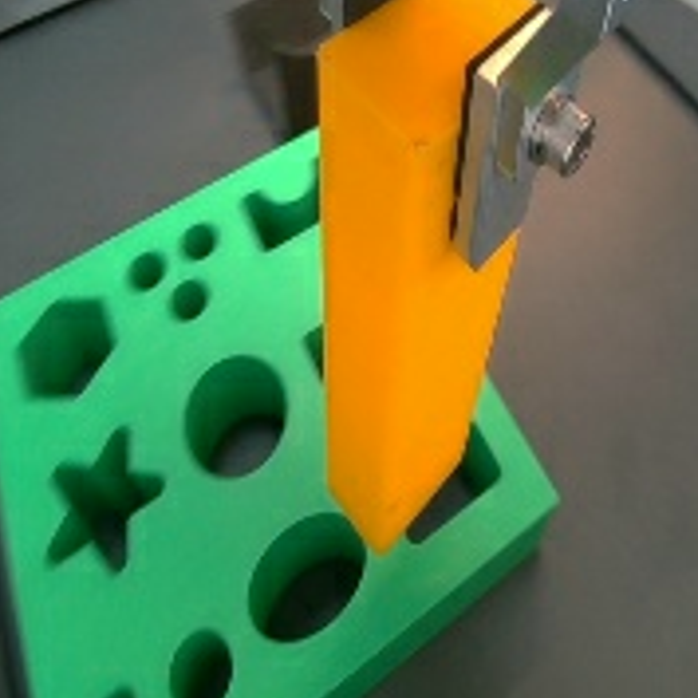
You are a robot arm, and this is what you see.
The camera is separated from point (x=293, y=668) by 269 mm.
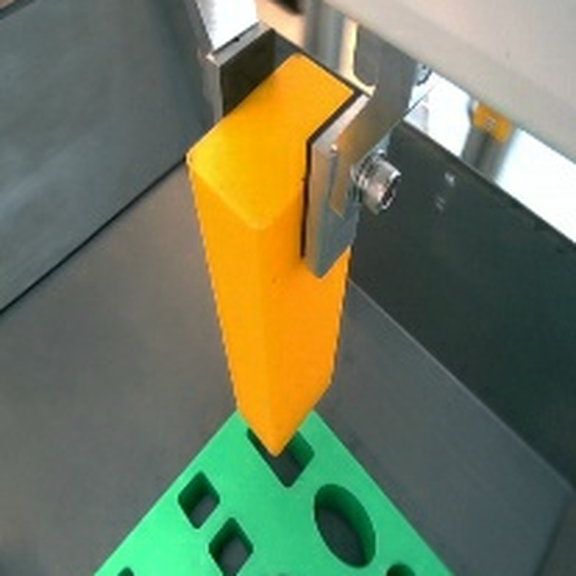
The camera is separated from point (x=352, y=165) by 113 mm.
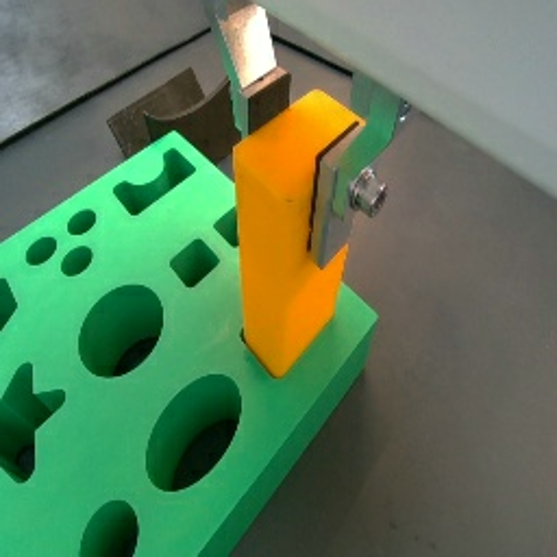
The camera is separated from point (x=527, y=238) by 304 mm.
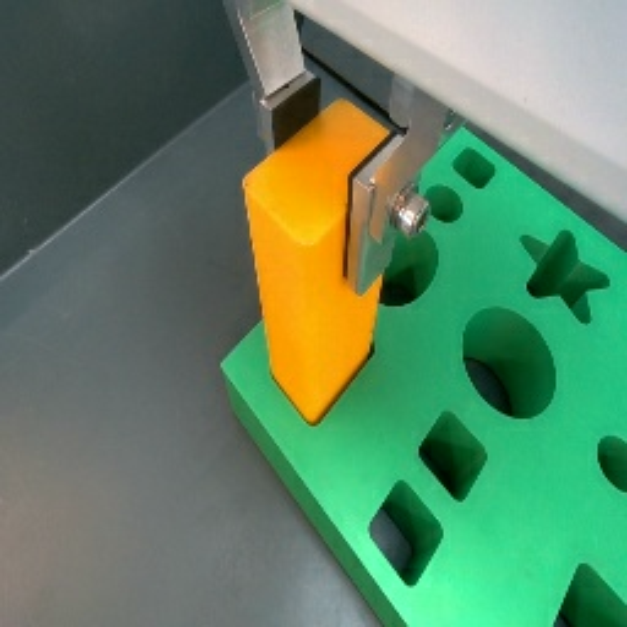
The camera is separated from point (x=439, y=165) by 261 mm.
